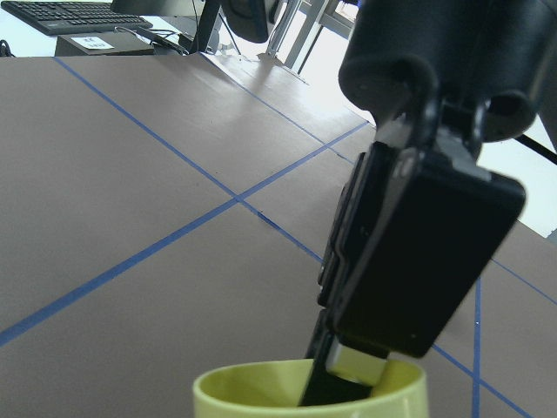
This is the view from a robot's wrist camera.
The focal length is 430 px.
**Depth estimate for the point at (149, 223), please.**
495 mm

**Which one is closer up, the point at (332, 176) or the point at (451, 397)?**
The point at (451, 397)

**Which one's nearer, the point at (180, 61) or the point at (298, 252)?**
The point at (298, 252)

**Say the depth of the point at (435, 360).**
523 mm

